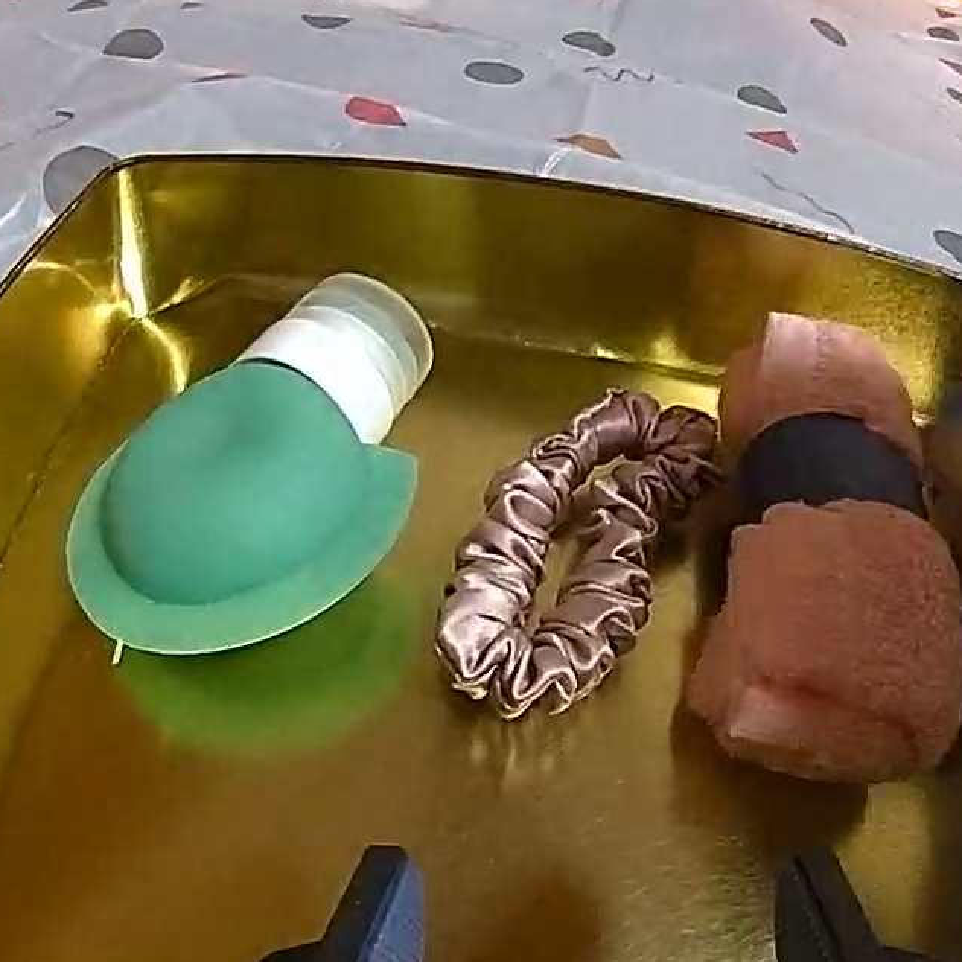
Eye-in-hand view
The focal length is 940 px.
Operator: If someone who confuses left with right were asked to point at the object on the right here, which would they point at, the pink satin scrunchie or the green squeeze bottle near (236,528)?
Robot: The green squeeze bottle.
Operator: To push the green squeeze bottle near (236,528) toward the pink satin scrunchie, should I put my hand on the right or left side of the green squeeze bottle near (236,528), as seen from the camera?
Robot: Left.
